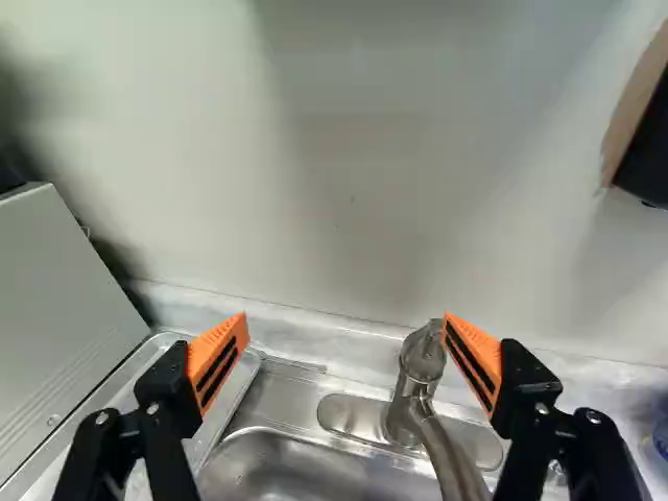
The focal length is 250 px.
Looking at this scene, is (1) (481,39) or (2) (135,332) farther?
(2) (135,332)

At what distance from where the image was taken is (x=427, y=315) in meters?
0.38

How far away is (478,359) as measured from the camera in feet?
0.44

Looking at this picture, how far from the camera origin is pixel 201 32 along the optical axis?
0.774 ft

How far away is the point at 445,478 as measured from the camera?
0.17 metres

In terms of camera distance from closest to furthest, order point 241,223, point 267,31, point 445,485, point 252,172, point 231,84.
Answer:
point 445,485, point 267,31, point 231,84, point 252,172, point 241,223

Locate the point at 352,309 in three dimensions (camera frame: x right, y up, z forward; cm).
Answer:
(1.5, -8.0, 40.8)

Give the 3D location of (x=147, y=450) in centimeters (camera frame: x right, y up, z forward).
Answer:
(-7.1, -6.9, 8.8)

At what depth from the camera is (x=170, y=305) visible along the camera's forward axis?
1.560 ft

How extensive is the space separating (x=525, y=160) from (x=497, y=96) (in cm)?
6.6

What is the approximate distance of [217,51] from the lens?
0.24 meters

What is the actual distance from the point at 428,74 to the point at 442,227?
152 mm

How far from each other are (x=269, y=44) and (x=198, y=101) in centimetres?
10.5

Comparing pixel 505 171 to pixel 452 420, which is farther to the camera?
pixel 452 420

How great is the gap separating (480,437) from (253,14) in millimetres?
570

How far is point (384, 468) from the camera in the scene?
0.34m

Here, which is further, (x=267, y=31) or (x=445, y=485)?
(x=267, y=31)

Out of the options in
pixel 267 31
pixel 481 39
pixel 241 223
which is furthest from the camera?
pixel 241 223

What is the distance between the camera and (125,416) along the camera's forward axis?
0.10 metres

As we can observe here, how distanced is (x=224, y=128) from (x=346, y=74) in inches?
5.95

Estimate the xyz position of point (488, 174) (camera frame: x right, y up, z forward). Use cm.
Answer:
(14.8, 8.7, 25.1)

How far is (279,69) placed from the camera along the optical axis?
240 millimetres

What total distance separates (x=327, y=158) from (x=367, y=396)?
365mm
